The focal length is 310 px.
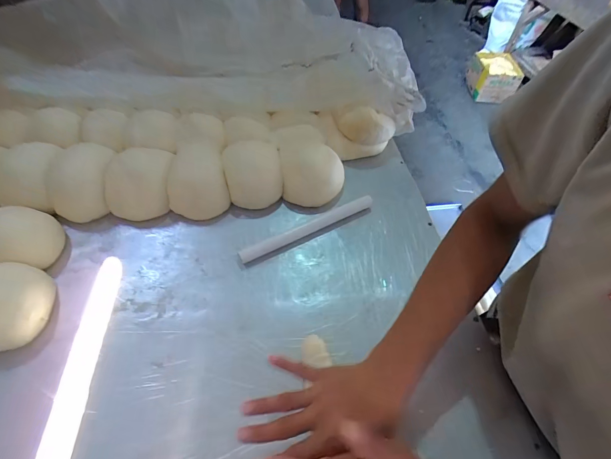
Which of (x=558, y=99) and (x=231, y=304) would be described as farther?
(x=231, y=304)

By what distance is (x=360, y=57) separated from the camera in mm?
640

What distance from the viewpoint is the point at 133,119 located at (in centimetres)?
59.0

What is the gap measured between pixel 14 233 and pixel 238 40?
0.594 meters

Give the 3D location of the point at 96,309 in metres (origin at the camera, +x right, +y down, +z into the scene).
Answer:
(-0.306, 0.118, 0.450)

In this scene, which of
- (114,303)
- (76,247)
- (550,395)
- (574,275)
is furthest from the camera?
(76,247)

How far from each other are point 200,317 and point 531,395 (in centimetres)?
41.2

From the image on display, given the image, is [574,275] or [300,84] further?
[300,84]

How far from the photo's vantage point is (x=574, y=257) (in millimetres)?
232

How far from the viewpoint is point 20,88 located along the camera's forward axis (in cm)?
57.8

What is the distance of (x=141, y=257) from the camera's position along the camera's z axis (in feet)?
1.654

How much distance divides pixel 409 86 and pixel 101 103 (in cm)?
60.7

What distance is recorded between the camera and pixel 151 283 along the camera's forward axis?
18.73 inches

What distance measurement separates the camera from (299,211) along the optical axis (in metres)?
0.557

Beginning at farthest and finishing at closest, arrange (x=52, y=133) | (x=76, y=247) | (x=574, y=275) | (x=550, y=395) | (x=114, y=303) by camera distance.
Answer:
(x=52, y=133) → (x=76, y=247) → (x=114, y=303) → (x=550, y=395) → (x=574, y=275)

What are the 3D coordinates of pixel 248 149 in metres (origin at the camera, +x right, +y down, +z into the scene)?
(-0.108, -0.151, 0.585)

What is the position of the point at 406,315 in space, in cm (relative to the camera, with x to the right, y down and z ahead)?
(11.3, 9.6, 34.3)

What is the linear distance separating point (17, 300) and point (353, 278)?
0.467 m

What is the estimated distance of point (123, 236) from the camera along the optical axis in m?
0.525

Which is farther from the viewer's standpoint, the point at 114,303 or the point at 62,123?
the point at 62,123

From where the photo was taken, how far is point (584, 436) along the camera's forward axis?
252mm

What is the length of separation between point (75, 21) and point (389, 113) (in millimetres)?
744

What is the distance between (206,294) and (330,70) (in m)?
0.509
